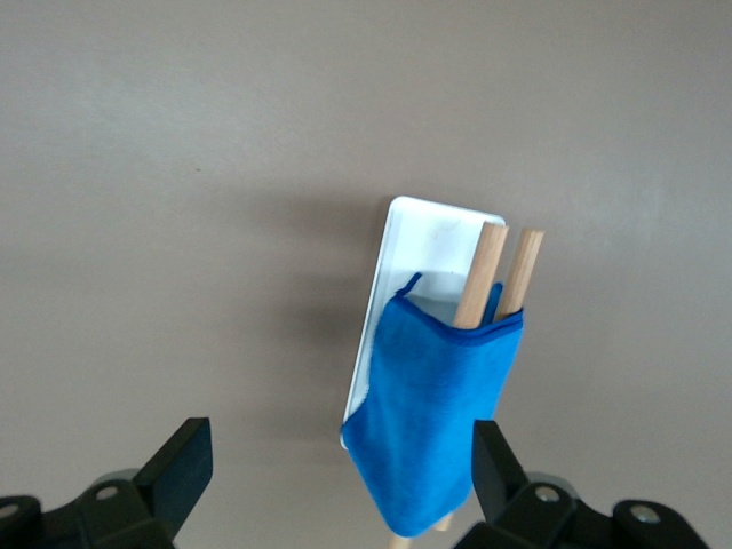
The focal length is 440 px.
If you measured from the camera, would pixel 117,52 or pixel 292,379 be closer?

pixel 117,52

What's the z-distance of pixel 669,319 from the camera in cm?

45.4 cm

Is pixel 693,262 or pixel 328,137 the nearer one?

pixel 328,137

Quick one: depth of pixel 278,284 in cm?

38.0 cm

Estimate depth: pixel 272,28. In cm, please.

33.5 cm

